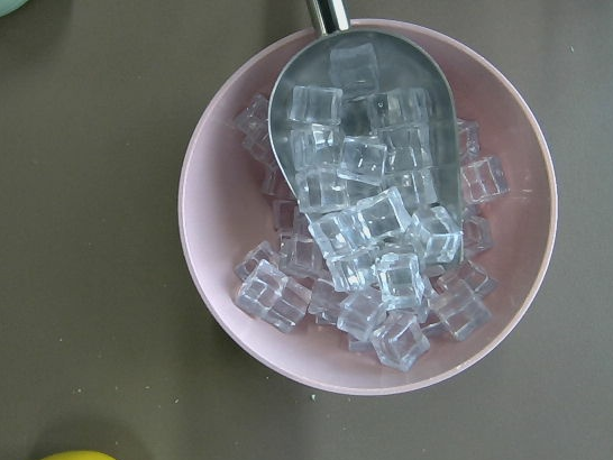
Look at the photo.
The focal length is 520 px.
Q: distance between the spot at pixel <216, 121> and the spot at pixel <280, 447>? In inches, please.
~9.1 inches

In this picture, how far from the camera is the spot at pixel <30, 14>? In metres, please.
~0.394 metres

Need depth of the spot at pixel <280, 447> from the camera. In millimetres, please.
~373 millimetres

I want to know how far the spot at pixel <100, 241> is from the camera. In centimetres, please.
~38.6 centimetres

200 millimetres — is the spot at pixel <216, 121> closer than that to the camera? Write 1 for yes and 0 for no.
0

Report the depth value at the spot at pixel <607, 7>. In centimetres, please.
~36.1 centimetres

